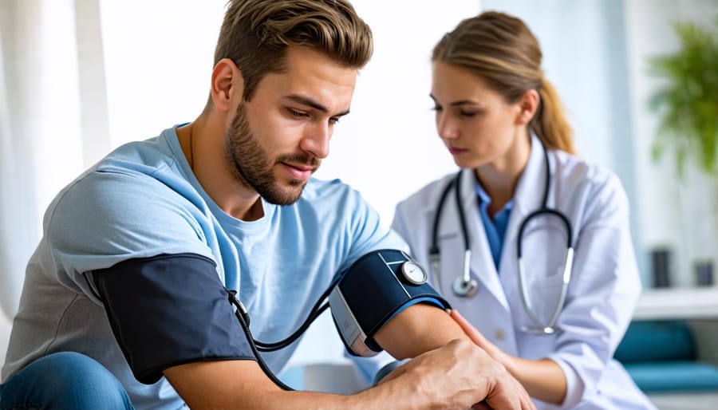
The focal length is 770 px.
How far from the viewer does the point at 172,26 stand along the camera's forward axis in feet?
6.62

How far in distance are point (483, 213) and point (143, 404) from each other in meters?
0.98

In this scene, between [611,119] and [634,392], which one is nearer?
[634,392]

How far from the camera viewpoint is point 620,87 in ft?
10.3

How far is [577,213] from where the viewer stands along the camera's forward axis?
1.72m

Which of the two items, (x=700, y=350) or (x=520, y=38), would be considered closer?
(x=520, y=38)

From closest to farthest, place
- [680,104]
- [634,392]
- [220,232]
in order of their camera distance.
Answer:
1. [220,232]
2. [634,392]
3. [680,104]

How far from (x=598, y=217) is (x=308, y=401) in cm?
100

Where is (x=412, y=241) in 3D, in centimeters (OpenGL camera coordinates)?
(13, -9, -187)

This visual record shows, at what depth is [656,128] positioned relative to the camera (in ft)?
10.3

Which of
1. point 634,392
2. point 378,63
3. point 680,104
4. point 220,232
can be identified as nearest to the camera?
point 220,232

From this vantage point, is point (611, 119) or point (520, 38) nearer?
point (520, 38)

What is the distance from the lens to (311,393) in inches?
37.1

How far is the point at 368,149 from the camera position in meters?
2.35

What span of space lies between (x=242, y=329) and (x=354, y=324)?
11.2 inches

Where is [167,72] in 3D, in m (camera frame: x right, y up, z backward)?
(-0.50, 0.34, -2.01)

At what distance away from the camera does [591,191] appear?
5.68ft

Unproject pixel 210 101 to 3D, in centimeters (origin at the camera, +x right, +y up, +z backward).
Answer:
(-24, 17, -125)

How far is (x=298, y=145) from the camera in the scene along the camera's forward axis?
3.83ft

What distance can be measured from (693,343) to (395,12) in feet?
5.29

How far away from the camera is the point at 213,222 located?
116 centimetres

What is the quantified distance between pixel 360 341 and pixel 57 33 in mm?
1157

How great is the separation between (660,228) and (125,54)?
7.30ft
